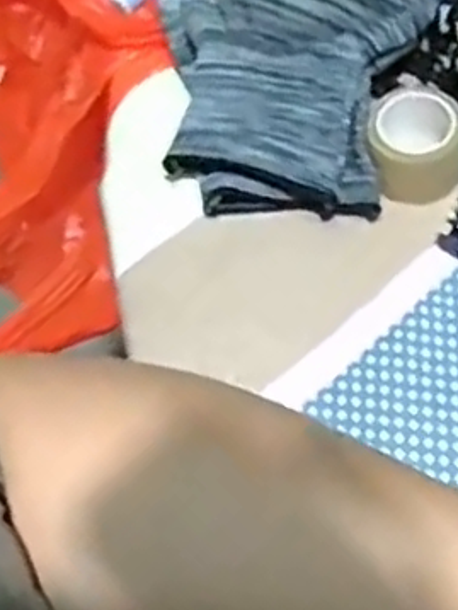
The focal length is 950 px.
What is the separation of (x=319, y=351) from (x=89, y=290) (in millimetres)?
139

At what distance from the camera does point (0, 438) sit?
0.893 ft

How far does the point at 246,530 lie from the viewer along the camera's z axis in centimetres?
24.9

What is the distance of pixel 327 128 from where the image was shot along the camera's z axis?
1.139 ft

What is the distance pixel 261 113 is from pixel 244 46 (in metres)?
0.033

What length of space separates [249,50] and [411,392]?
149 millimetres

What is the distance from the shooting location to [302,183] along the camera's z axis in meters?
0.347

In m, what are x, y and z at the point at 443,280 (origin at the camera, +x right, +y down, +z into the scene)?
(0.078, -0.009, 0.339)

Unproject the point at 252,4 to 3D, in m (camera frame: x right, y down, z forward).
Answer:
(0.010, -0.119, 0.375)

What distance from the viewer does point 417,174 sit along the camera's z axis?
343mm

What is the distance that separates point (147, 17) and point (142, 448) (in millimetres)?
223

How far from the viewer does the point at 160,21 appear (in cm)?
40.3

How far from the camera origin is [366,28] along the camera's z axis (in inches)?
13.84

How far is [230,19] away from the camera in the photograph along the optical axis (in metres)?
0.376

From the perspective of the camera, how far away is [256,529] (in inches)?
9.80

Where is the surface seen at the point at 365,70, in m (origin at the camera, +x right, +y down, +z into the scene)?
(0.051, -0.088, 0.353)
